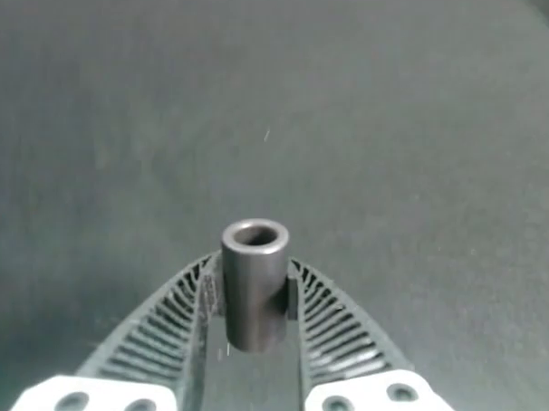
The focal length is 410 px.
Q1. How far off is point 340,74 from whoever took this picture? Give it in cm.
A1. 28.2

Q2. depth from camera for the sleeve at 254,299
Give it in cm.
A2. 12.0

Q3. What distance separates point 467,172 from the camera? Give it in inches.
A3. 10.1

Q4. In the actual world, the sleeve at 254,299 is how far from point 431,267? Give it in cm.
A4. 13.4

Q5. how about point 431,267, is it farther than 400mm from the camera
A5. Nope.

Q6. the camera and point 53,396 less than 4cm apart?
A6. Nope.

